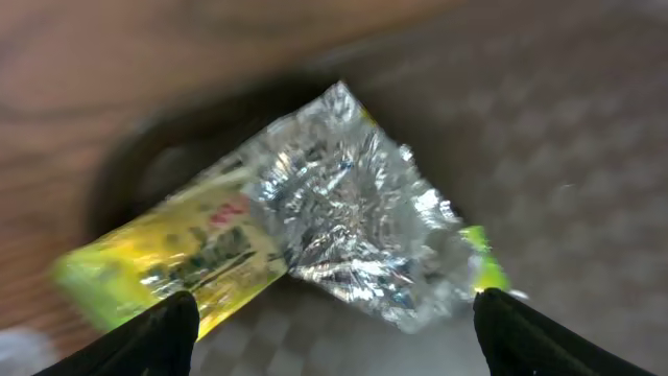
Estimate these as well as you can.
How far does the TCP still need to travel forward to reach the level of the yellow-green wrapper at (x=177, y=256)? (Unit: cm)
Roughly 3.1 centimetres.
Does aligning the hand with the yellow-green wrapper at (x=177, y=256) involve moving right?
No.
